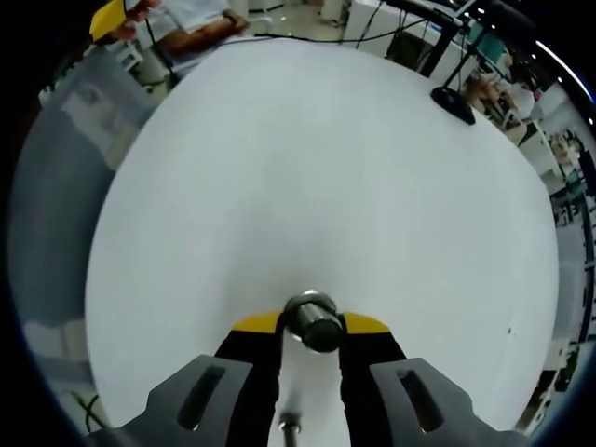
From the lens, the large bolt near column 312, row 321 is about 3 in away.
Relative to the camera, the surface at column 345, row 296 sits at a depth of 6 in.
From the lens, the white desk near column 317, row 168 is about 7 in away.
